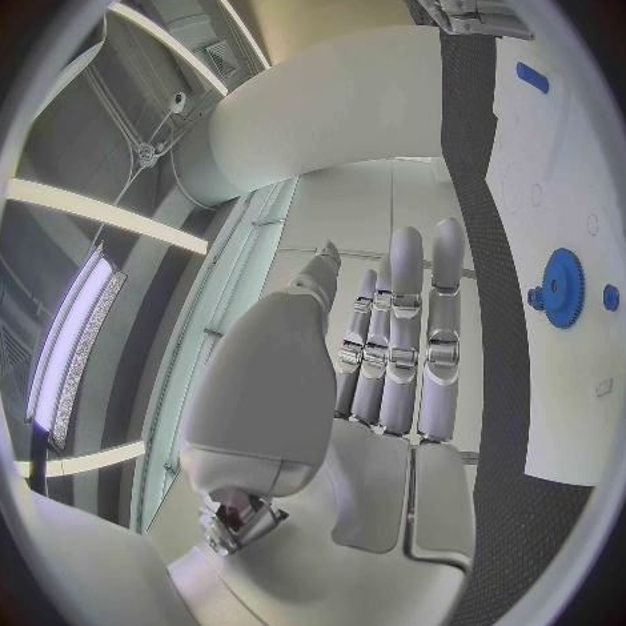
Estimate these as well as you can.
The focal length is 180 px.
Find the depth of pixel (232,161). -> 1.2m
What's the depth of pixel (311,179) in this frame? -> 1.7m
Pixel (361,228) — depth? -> 1.2m
